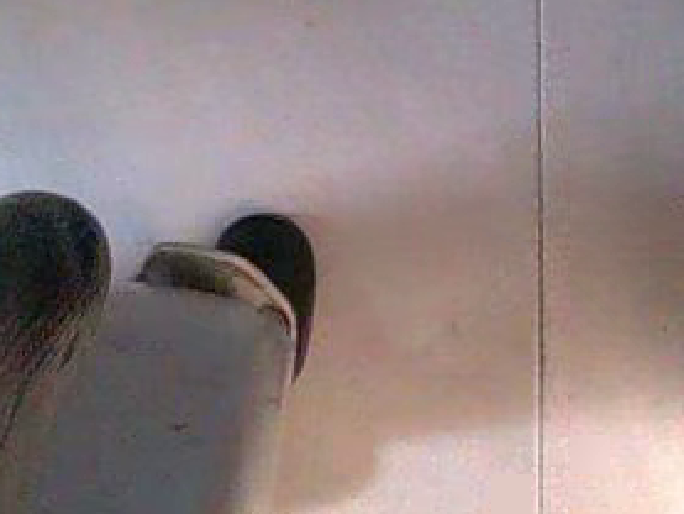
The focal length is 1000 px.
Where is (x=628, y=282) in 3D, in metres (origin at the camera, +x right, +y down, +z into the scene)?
(0.181, 0.016, 0.640)

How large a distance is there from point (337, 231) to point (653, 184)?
20.2 cm

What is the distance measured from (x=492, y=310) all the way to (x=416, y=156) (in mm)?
109

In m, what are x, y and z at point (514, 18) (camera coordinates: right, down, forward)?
(0.109, -0.150, 0.618)

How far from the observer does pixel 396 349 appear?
647 millimetres

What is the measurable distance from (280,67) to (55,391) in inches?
21.46

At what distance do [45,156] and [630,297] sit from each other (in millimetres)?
383

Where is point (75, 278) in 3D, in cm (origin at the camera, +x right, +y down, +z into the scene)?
(-2.5, 0.2, 9.5)

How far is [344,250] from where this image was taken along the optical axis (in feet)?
2.103

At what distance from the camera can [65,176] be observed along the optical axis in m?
0.634

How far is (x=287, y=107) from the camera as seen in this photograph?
2.059 feet

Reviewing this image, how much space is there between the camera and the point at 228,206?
2.087 ft

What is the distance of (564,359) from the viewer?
647 mm

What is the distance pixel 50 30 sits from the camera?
621 mm

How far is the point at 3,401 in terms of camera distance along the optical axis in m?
0.078

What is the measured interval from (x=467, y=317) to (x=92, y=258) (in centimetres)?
55.5

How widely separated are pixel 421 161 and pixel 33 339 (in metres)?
0.558

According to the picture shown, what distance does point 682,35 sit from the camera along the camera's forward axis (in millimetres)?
616
